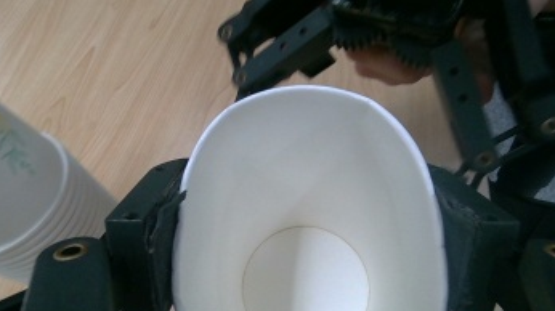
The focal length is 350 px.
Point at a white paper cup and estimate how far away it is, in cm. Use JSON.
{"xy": [310, 270], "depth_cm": 12.9}
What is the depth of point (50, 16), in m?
0.395
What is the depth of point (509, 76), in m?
0.126
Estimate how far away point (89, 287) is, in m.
0.060
